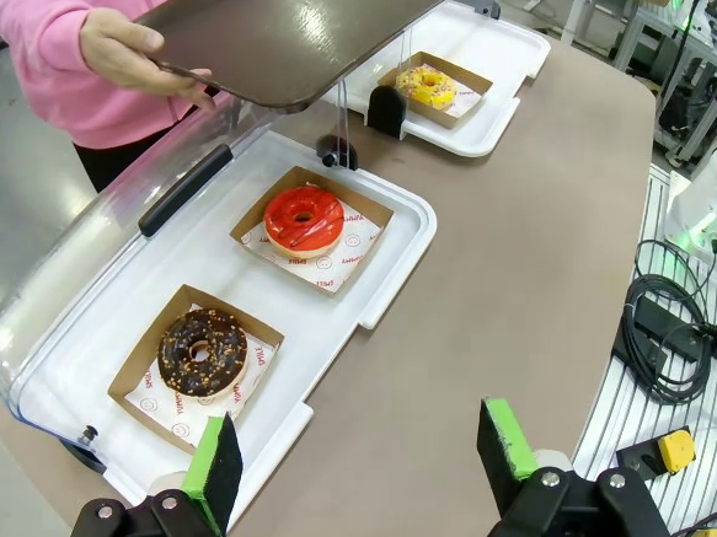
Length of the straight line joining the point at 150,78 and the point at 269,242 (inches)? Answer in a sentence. The straight-line distance between the point at 150,78 and the point at 269,242 is 9.3 inches.
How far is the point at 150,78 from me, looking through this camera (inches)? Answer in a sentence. Measured from the camera, the point at 150,78 is 13.1 inches away.
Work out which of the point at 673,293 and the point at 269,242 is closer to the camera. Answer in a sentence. Between the point at 673,293 and the point at 269,242, the one more in the foreground is the point at 269,242.
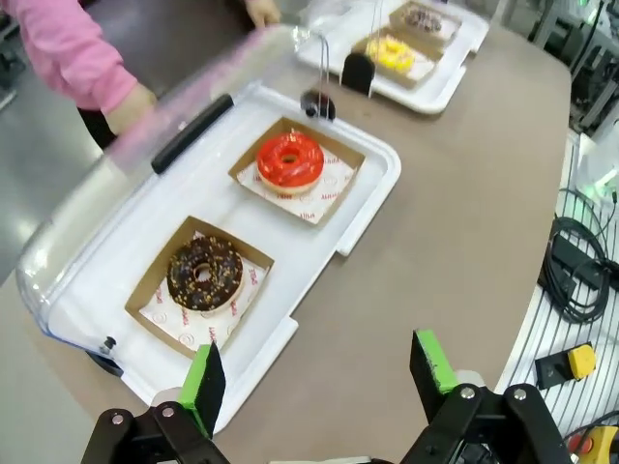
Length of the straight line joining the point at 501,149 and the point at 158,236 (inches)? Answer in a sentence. The straight-line distance between the point at 501,149 and the point at 158,236 is 22.2 inches.
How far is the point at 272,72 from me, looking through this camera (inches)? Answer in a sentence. Measured from the camera, the point at 272,72 is 12.9 inches away.
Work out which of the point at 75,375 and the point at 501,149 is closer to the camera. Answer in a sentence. Between the point at 75,375 and the point at 501,149, the one more in the foreground is the point at 75,375.
